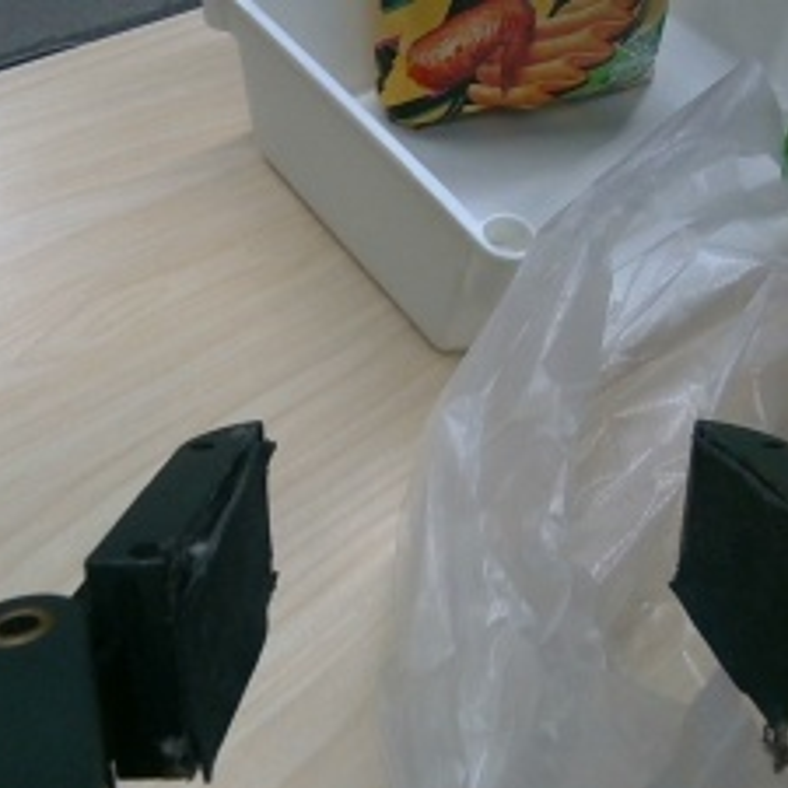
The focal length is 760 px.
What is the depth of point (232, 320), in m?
0.30
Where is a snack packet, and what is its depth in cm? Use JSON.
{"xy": [471, 54], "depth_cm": 32.8}
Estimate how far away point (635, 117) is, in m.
0.40
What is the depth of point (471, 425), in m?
0.17
